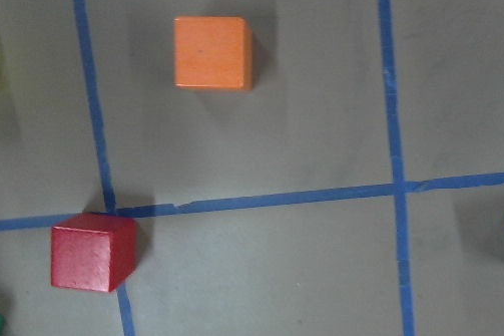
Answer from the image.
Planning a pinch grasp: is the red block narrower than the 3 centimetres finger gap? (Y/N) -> N
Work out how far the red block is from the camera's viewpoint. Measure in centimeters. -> In camera coordinates, the red block has a depth of 35.5 centimetres.
